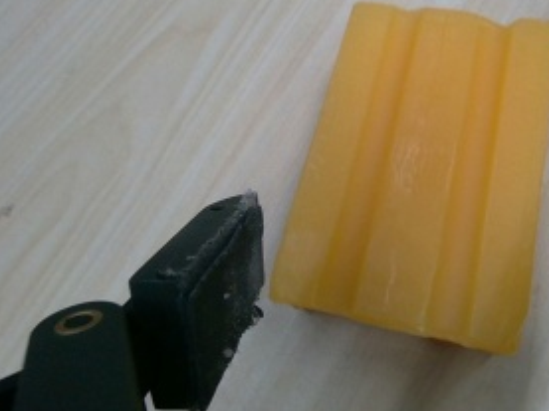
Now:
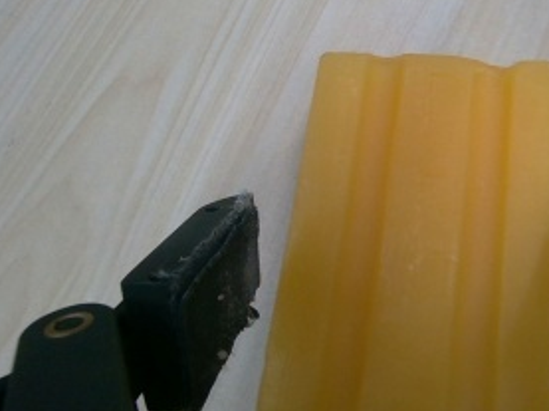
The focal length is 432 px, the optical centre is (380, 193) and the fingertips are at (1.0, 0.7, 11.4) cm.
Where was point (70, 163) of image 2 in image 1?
[121, 92]
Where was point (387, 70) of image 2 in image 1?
[407, 21]
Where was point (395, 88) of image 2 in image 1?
[412, 37]
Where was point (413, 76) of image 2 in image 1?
[428, 25]
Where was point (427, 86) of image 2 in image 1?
[439, 34]
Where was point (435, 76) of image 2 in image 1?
[446, 27]
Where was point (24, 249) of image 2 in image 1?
[72, 157]
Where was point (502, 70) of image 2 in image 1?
[503, 28]
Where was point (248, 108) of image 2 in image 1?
[283, 57]
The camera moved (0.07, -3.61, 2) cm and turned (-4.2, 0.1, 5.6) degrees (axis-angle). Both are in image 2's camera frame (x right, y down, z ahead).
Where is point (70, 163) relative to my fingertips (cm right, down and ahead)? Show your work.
In image 1: (121, 92)
Lens distortion: small
Without the rotation = (121, 92) rotated by (4.2, -0.1, -5.6) degrees = (105, 84)
Parallax in y = 84 − 163 = -79 px
Pixels from centre = 84 − 193 = -109 px
Depth = (focal length × move down − pixels from centre × move ahead) ÷ parallax = (432 × (-3.61) − (-109) × 2) ÷ (-79) = (-1559.52 − (-218)) ÷ (-79) = -1341.52 ÷ (-79) = 17.0 cm
Right of the camera ≈ -12.4 cm
Down from the camera ≈ -1.2 cm
Offset = (right, down, depth) − fingertips = (-12.4, -1.2, 17.0) − (1.0, 0.7, 11.4) = (-13.4, -1.9, 5.6) cm
Between the fingers? no
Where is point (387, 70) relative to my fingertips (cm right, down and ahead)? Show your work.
In image 1: (407, 21)
Lens distortion: small
Without the rotation = (407, 21) rotated by (4.2, -0.1, -5.6) degrees = (388, -19)
Parallax in y = -19 − 70 = -89 px
Pixels from centre = -19 − 193 = -212 px
Depth = (focal length × move down − pixels from centre × move ahead) ÷ parallax = (432 × (-3.61) − (-212) × 2) ÷ (-89) = (-1559.52 − (-424)) ÷ (-89) = -1135.52 ÷ (-89) = 12.8 cm
Right of the camera = (x − centre x) × depth ÷ focal length = (387 − 380) × 12.8 ÷ 432 = 0.2 cm
Down from the camera = (y − centre y) × depth ÷ focal length = (70 − 193) × 12.8 ÷ 432 = -3.6 cm
Offset = (right, down, depth) − fingertips = (0.2, -3.6, 12.8) − (1.0, 0.7, 11.4) = (-0.8, -4.3, 1.4) cm
Between the fingers? no
